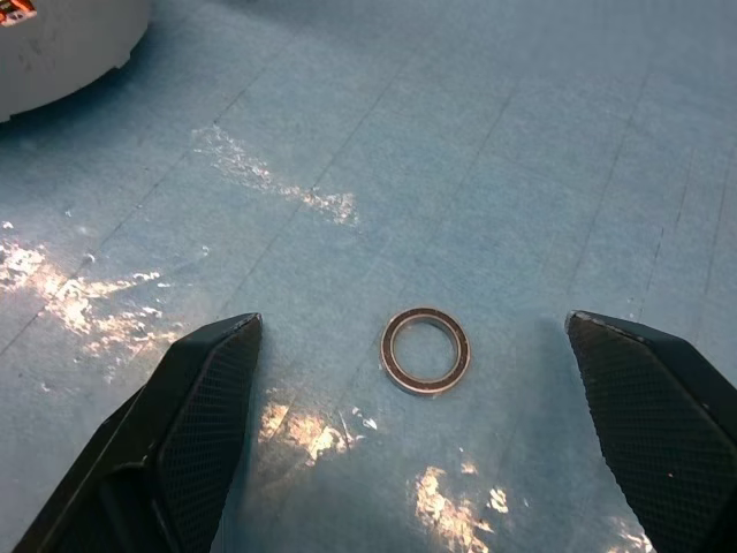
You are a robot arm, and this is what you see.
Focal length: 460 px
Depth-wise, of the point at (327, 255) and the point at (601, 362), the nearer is the point at (601, 362).
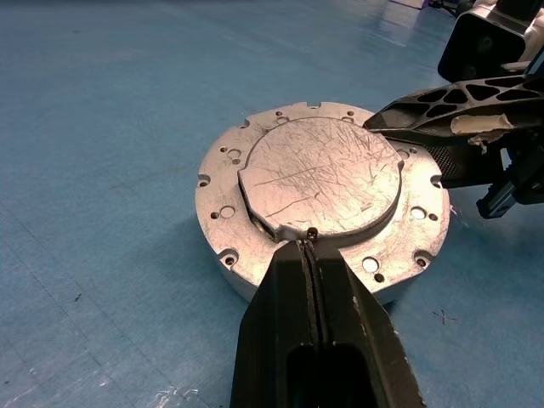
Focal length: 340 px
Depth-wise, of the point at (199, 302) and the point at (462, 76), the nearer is the point at (199, 302).
